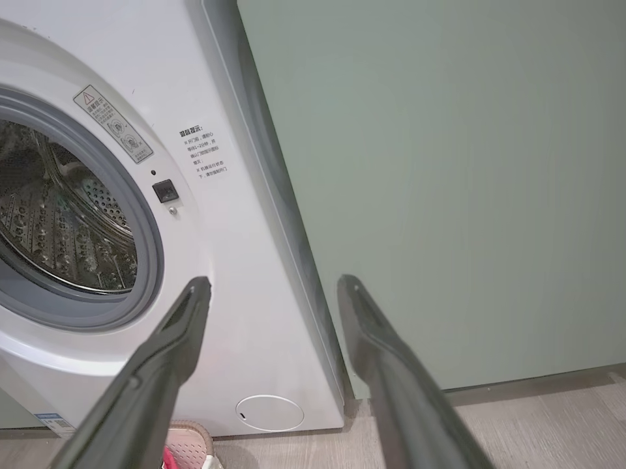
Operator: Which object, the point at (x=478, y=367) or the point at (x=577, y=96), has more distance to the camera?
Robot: the point at (x=478, y=367)
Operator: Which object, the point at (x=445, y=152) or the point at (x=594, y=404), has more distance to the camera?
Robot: the point at (x=594, y=404)
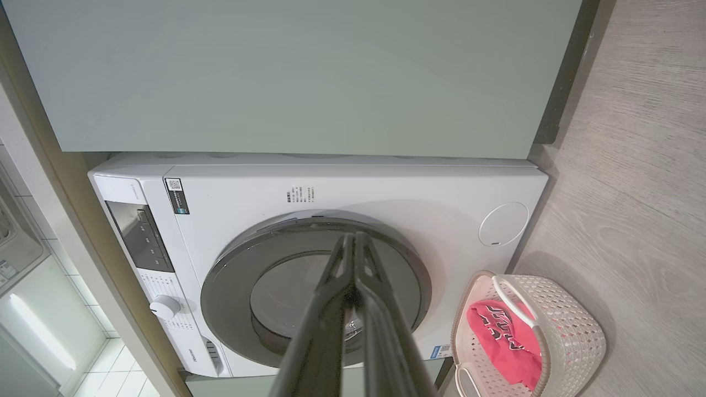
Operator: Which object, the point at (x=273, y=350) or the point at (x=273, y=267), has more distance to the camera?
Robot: the point at (x=273, y=350)
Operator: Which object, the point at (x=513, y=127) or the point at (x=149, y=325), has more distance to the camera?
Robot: the point at (x=149, y=325)
